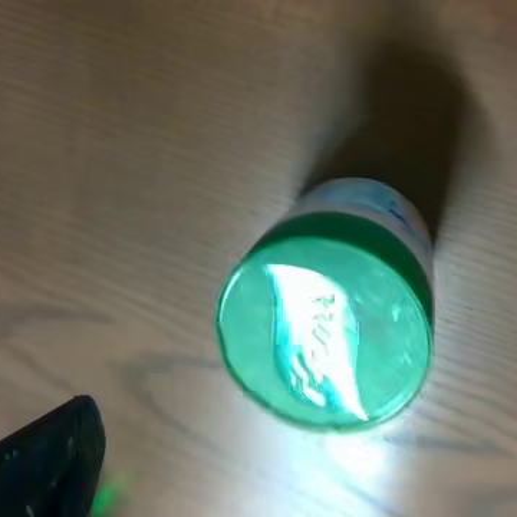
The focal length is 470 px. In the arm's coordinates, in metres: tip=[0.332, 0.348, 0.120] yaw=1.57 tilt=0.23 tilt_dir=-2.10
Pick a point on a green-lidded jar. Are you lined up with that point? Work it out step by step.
Green-lidded jar: at (323, 342)
Where the gripper would land: (359, 336)
Error right in the image ≈ -0.011 m
Error up in the image ≈ -0.003 m
Image right, in the arm's axes = (cos(yaw), sin(yaw)) = (cos(1.57), sin(1.57)) = (0.001, 1.000)
Image up, in the arm's axes = (-sin(yaw), cos(yaw)) = (-1.000, 0.001)
Move = error right · image right + error up · image up = -0.011 · (0.001, 1.000) + (-0.003) · (-1.000, 0.001) = (0.003, -0.011) m
Goal = tip + move = (0.332, 0.348) + (0.003, -0.011) = (0.335, 0.337) m
Length of the move = √(0.003² + (-0.011)²) = 0.011 m
Lined up (within 0.02 m)? 0.011 < 0.02, so yes
